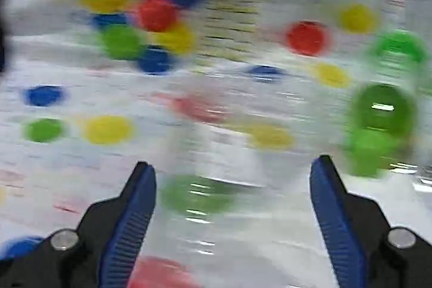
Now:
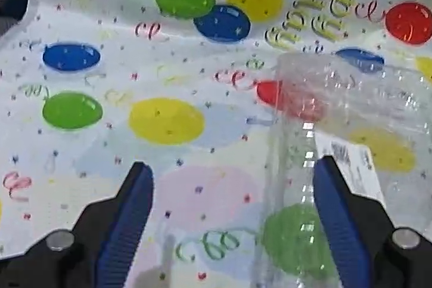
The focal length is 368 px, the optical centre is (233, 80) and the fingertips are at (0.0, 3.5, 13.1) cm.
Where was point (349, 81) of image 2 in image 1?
[249, 91]
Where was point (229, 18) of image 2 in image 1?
[157, 55]
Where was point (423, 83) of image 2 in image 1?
[317, 85]
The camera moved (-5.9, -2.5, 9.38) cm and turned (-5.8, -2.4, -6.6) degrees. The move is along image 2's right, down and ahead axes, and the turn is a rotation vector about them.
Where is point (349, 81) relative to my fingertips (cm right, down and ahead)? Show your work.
Match in image 1: (249, 91)
Lens distortion: small
Without the rotation = (249, 91) rotated by (5.8, 2.4, 6.6) degrees = (265, 56)
Parallax in x = 265 - 349 = -84 px
Pixels from centre = 265 - 233 = 32 px
Depth = (focal length * move right - pixels from centre * move ahead) / parallax = (368 * (-5.9) - 32 * 9.38) / (-84) = (-2171.2 - 300.16) / (-84) = -2471.36 / (-84) = 29.4 cm
Right of the camera ≈ 9.6 cm
Down from the camera ≈ 0.1 cm
Offset = (right, down, depth) - fingertips = (9.6, 0.1, 29.4) - (0.0, 3.5, 13.1) = (9.6, -3.4, 16.3) cm
Is that point where the fingertips would close? no
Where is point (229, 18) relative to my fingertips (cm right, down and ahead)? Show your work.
Match in image 1: (157, 55)
Lens distortion: small
Without the rotation = (157, 55) rotated by (5.8, 2.4, 6.6) degrees = (178, 10)
Parallax in x = 178 - 229 = -51 px
Pixels from centre = 178 - 233 = -55 px
Depth = (focal length * move right - pixels from centre * move ahead) / parallax = (368 * (-5.9) - (-55) * 9.38) / (-51) = (-2171.2 - (-515.9)) / (-51) = -1655.3 / (-51) = 32.5 cm
Right of the camera = (x - centre x) * depth / focal length = (229 - 233) * 32.5 / 368 = -0.4 cm
Down from the camera = (y - centre y) * depth / focal length = (18 - 80) * 32.5 / 368 = -5.5 cm
Offset = (right, down, depth) - fingertips = (-0.4, -5.5, 32.5) - (0.0, 3.5, 13.1) = (-0.4, -9.0, 19.4) cm
Is that point where the fingertips would close? no
